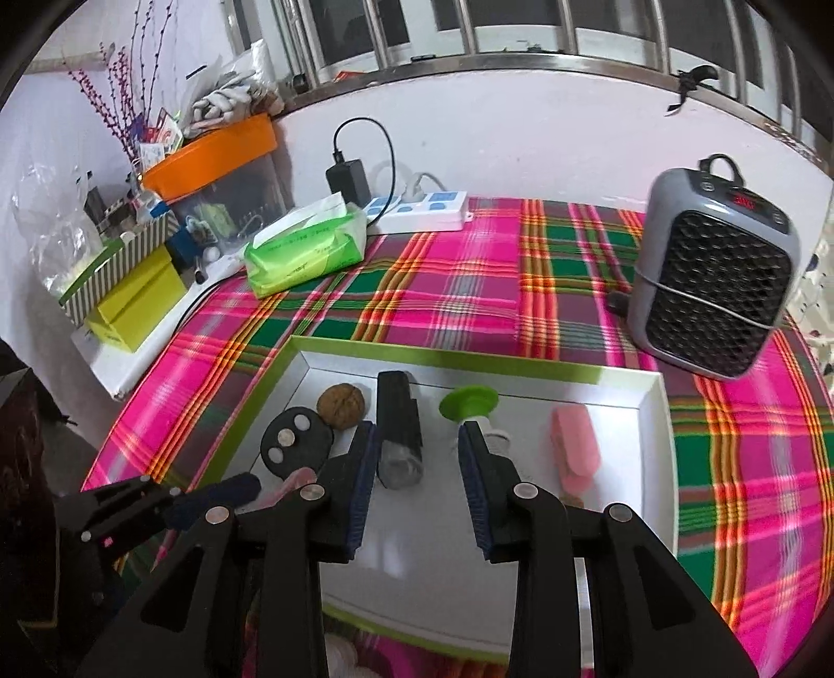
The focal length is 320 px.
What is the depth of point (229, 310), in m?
0.33
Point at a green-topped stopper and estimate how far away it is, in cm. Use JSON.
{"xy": [469, 404], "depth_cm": 16.3}
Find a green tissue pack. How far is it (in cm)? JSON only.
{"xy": [305, 251], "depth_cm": 31.6}
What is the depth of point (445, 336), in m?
0.23
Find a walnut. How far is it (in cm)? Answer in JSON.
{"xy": [342, 406], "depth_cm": 18.4}
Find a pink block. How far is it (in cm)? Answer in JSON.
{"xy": [576, 451], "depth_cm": 13.4}
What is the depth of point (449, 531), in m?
0.14
